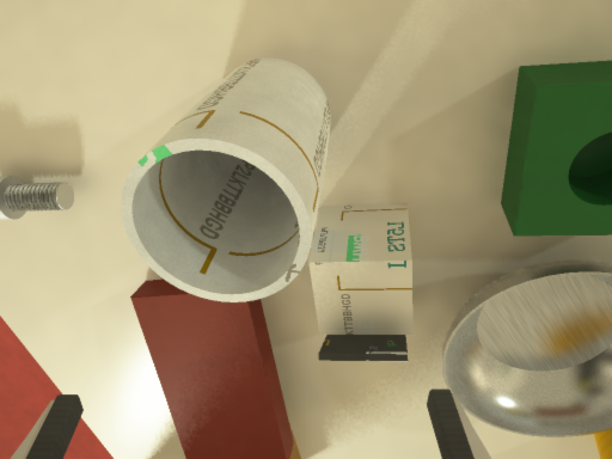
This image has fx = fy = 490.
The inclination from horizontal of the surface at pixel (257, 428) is 10°.
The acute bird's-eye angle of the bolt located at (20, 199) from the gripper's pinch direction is 7°.
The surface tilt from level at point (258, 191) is 88°.
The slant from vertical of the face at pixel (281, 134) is 1°.
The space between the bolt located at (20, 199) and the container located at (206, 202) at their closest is 9.4cm.
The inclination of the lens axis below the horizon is 56°.
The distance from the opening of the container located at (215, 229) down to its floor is 9.8cm.
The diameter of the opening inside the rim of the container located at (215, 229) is 5.6cm.
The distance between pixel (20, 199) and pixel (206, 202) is 12.9cm.
